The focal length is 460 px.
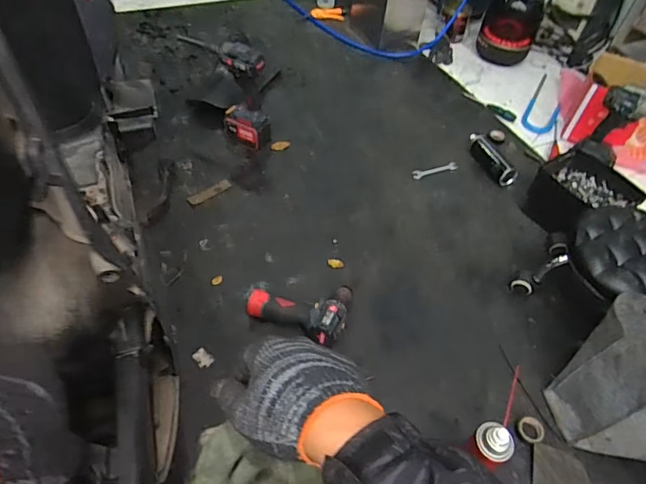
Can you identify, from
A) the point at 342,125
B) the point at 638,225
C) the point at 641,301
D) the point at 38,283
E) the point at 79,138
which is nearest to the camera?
the point at 38,283

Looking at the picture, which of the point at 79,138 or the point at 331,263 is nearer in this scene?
the point at 79,138

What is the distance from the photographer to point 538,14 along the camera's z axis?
4.909ft

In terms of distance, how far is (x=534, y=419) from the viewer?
85.0cm

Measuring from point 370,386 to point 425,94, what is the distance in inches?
39.56

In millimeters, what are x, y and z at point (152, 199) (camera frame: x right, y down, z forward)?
(-410, -102, 1127)

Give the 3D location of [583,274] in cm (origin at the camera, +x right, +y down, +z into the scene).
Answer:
(50.2, 6.3, 87.6)

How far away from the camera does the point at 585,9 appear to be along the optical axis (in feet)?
5.054

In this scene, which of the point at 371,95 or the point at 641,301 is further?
the point at 371,95

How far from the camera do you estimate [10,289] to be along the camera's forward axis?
31.1 cm

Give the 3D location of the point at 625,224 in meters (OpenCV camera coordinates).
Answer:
(0.601, -0.034, 0.905)

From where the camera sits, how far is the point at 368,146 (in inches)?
53.01

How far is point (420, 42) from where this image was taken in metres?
1.716

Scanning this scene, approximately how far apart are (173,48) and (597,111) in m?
1.300

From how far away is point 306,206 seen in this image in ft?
3.837

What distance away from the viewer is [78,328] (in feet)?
1.052

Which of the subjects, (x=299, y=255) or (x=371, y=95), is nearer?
(x=299, y=255)

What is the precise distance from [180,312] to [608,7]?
181.2 centimetres

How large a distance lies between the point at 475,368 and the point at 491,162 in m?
0.581

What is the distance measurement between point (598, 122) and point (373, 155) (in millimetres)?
604

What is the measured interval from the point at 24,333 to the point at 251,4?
5.848 feet

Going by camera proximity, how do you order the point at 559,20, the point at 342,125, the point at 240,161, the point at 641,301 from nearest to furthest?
the point at 641,301
the point at 240,161
the point at 342,125
the point at 559,20

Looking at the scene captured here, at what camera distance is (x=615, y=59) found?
134.5 cm
